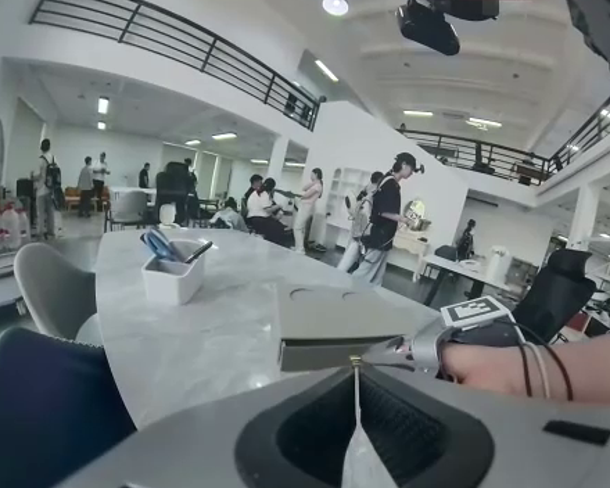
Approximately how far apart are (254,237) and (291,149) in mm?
5252

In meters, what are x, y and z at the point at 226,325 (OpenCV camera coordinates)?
(-0.140, 0.138, 0.350)

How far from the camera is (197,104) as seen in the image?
3.541 meters

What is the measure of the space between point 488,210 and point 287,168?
6652 millimetres

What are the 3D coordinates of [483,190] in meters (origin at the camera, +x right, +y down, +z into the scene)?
(3.920, -1.311, 3.582)

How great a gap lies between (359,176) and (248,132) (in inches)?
117.24

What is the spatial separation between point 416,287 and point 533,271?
3633mm

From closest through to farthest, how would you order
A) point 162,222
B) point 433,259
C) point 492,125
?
point 433,259, point 162,222, point 492,125

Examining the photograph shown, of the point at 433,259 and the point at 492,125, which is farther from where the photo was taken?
the point at 492,125

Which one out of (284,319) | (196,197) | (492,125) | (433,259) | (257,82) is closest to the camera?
(284,319)

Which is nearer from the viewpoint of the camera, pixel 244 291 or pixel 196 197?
pixel 244 291

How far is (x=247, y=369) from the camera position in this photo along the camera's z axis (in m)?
0.260

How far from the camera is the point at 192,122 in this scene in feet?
15.141

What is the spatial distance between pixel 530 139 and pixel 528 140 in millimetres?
167

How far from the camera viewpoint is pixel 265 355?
0.962ft

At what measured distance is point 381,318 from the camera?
0.370 m

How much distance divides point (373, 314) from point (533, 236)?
598.7cm

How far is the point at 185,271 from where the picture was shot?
0.407m

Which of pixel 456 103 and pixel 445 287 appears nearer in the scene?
pixel 445 287

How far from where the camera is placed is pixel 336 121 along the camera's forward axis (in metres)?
4.604

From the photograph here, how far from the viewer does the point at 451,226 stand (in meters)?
3.231

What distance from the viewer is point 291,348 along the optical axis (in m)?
0.274

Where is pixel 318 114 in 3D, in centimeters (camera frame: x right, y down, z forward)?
(22.2, -333.9, 498.7)
